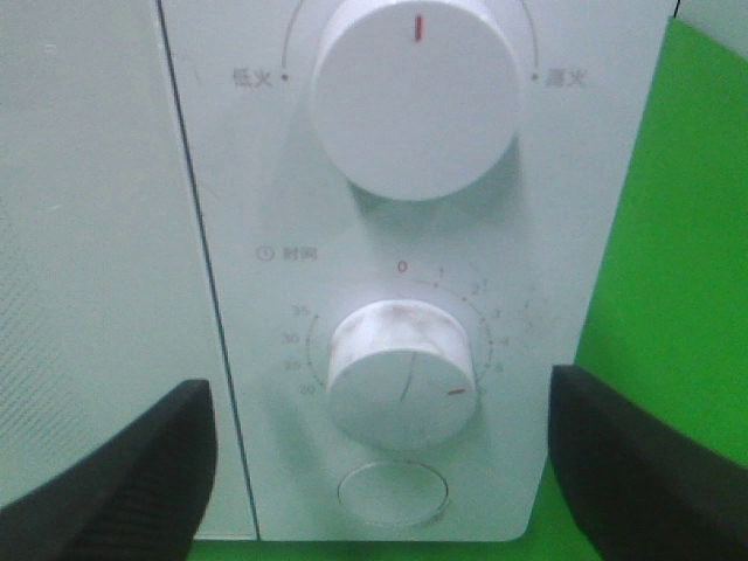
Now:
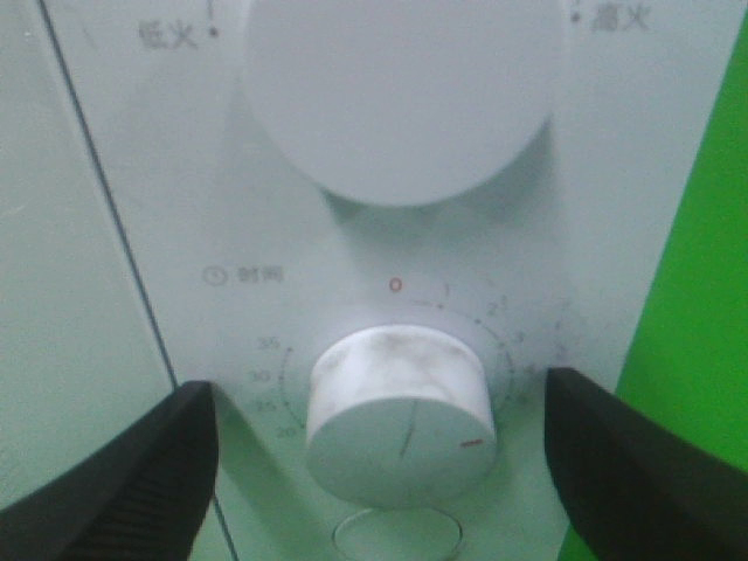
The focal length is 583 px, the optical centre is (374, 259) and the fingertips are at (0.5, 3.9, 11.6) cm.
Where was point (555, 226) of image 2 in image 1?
[523, 225]
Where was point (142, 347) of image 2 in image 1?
[202, 311]
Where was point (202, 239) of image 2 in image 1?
[259, 224]
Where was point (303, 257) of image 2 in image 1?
[333, 241]
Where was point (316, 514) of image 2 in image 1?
[326, 468]
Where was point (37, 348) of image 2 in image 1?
[121, 311]
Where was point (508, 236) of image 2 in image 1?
[488, 232]
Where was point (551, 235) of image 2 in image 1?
[520, 233]
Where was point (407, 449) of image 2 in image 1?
[406, 394]
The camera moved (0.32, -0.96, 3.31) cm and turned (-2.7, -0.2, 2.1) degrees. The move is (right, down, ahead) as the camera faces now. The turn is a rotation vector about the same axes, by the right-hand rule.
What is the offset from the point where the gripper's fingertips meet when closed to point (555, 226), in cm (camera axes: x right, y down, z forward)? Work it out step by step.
In image 1: (523, 225)
Lens distortion: small
Without the rotation = (523, 225) rotated by (2.7, 0.2, -2.1) degrees = (524, 192)
Parallax in y = 192 - 226 = -34 px
Pixels from centre = 192 - 259 = -67 px
Depth = (focal length * move down - pixels from centre * move ahead) / parallax = (583 * (-0.96) - (-67) * 3.31) / (-34) = (-559.68 - (-221.77)) / (-34) = -337.91 / (-34) = 9.9 cm
Right of the camera = (x - centre x) * depth / focal length = (555 - 374) * 9.9 / 583 = 3.1 cm
Down from the camera = (y - centre y) * depth / focal length = (226 - 259) * 9.9 / 583 = -0.6 cm
From the fingertips = (right, down, depth) - fingertips = (3.1, -0.6, 9.9) - (0.5, 3.9, 11.6) = (2.6, -4.5, -1.7) cm
Would the fingertips close on that exact spot? no
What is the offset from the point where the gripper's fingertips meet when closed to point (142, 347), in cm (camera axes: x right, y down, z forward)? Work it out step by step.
In image 1: (202, 311)
Lens distortion: small
Without the rotation = (202, 311) rotated by (2.7, 0.2, -2.1) degrees = (206, 290)
Parallax in x = 206 - 142 = 64 px
Pixels from centre = 206 - 374 = -168 px
Depth = (focal length * move right - pixels from centre * move ahead) / parallax = (583 * 0.32 - (-168) * 3.31) / 64 = (186.56 - (-556.08)) / 64 = 742.64 / 64 = 11.6 cm
Right of the camera = (x - centre x) * depth / focal length = (142 - 374) * 11.6 / 583 = -4.6 cm
Down from the camera = (y - centre y) * depth / focal length = (347 - 259) * 11.6 / 583 = 1.8 cm
From the fingertips = (right, down, depth) - fingertips = (-4.6, 1.8, 11.6) - (0.5, 3.9, 11.6) = (-5.1, -2.1, 0.0) cm
Would the fingertips close on that exact spot? no
